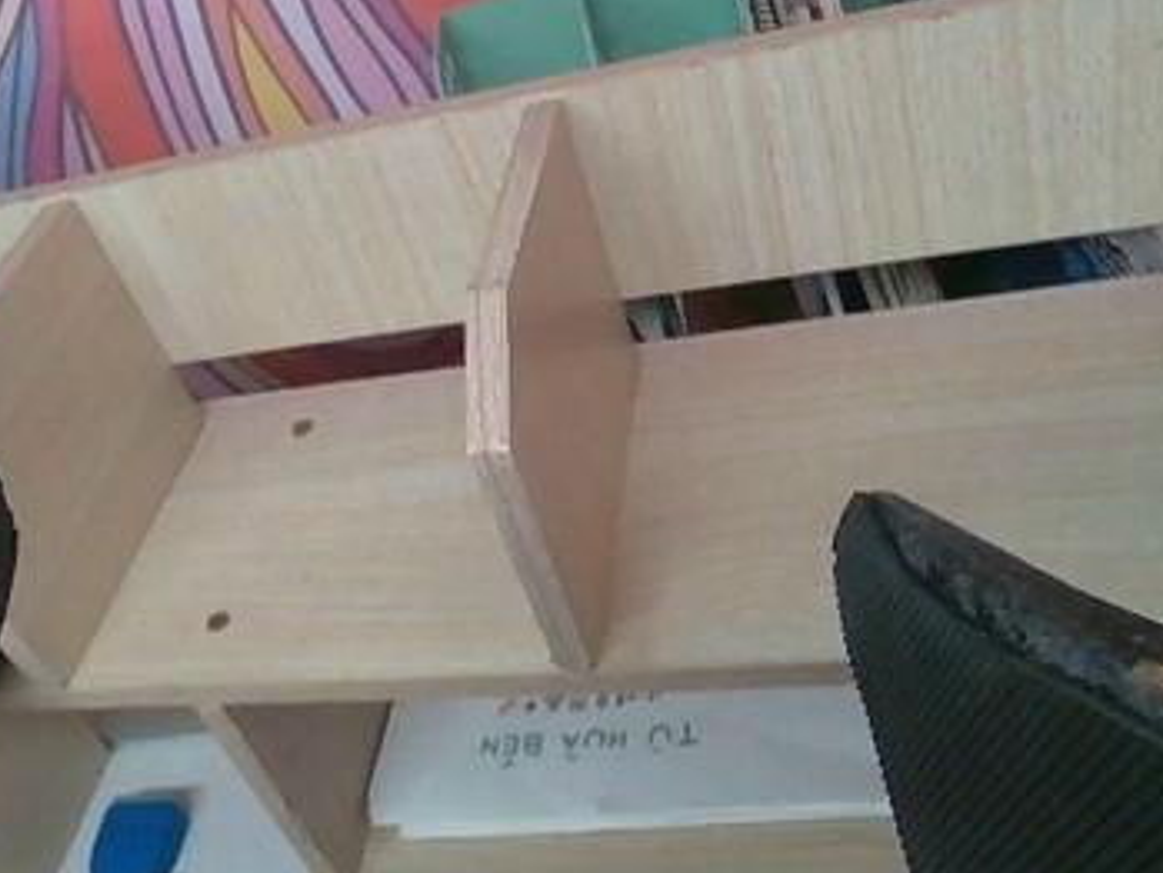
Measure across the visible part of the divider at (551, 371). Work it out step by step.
Physical span ≈ 16.4 cm
Opposite edges: (551, 101), (551, 651)
Apparent span = 651 − 101 = 550 px
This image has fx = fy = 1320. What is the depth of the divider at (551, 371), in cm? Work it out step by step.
Depth = focal length × physical span / apparent span = 1320 × 16.4 / 550 = 39.4 cm
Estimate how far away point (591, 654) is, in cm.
37.2
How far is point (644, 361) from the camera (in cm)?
47.1
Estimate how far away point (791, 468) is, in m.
0.407
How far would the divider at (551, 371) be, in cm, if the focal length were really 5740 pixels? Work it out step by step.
Depth = focal length × physical span / apparent span = 5740 × 16.4 / 550 = 171.2 cm
